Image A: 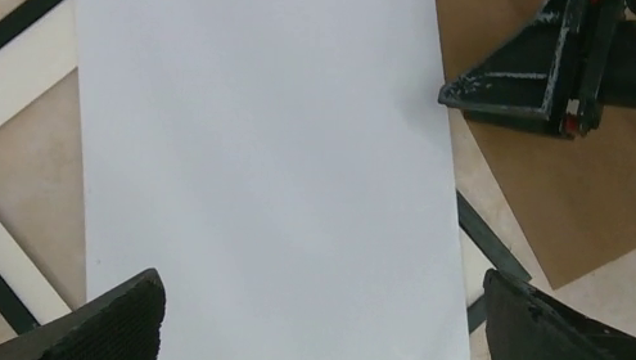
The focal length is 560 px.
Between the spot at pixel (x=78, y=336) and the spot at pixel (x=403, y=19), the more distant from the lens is the spot at pixel (x=403, y=19).
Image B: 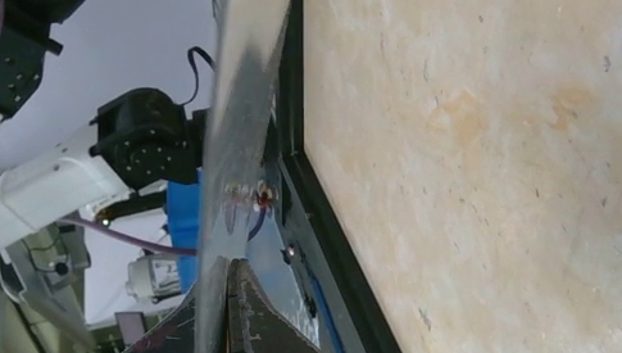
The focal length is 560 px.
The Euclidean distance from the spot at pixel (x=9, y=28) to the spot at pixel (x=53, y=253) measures 67cm.
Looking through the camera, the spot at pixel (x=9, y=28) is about 38cm away.
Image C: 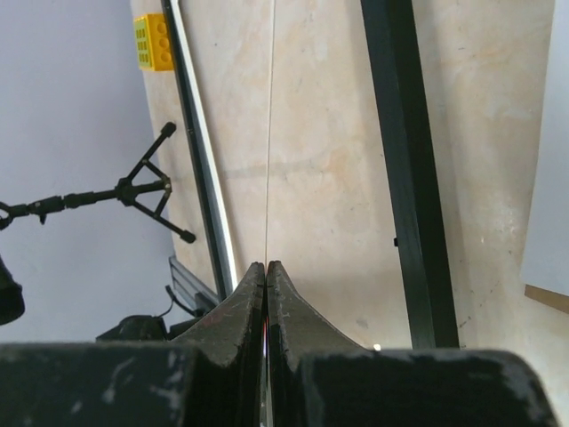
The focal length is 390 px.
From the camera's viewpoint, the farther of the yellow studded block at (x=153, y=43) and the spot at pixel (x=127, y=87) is the spot at pixel (x=127, y=87).
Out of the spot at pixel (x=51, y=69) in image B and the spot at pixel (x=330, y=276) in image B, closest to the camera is the spot at pixel (x=330, y=276) in image B.
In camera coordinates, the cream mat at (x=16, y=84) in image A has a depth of 46cm.
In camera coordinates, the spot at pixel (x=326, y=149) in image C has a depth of 24cm.
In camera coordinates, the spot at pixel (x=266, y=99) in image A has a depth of 47cm.
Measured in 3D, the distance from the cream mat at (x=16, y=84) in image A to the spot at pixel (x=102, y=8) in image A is 9cm.
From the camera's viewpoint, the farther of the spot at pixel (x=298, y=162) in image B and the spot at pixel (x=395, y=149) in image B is the spot at pixel (x=298, y=162) in image B.
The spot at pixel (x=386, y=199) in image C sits 20cm from the camera.
